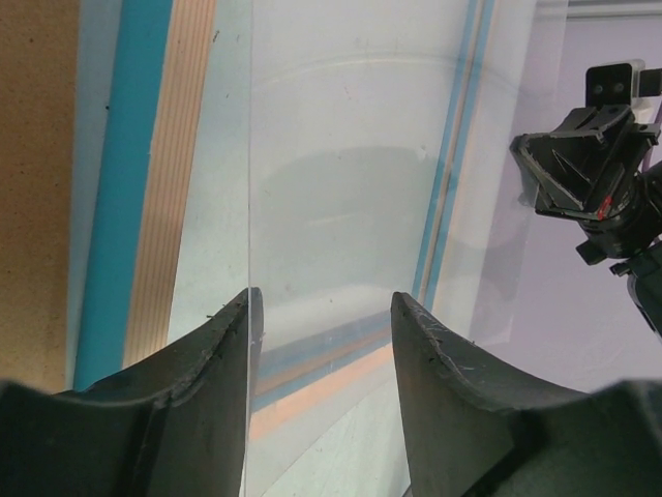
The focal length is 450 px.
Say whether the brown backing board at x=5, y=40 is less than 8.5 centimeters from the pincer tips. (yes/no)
no

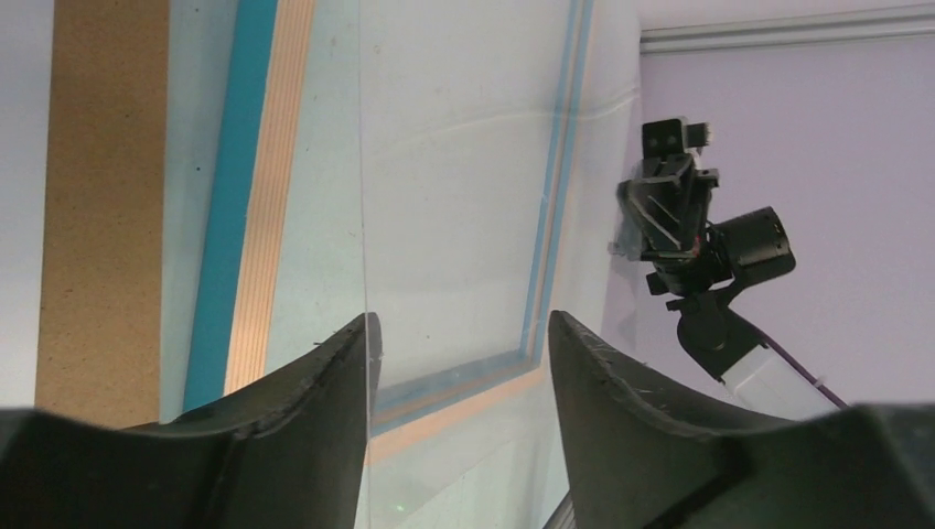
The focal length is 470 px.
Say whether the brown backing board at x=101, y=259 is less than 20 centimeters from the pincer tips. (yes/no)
yes

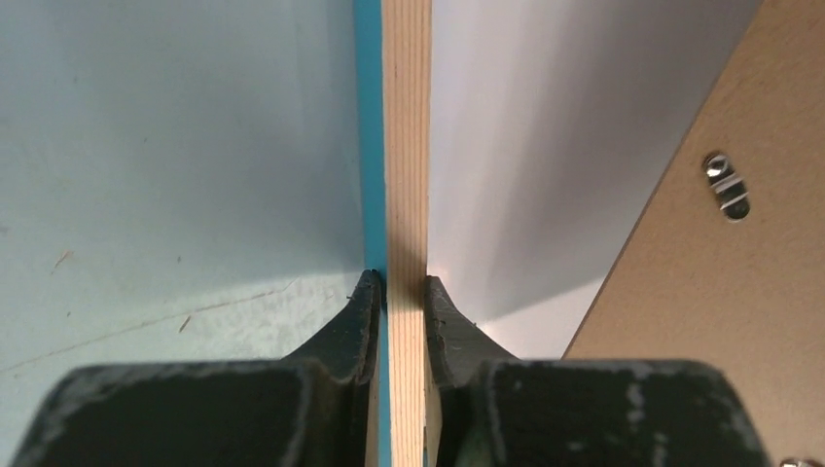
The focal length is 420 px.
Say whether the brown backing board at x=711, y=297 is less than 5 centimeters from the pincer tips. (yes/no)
no

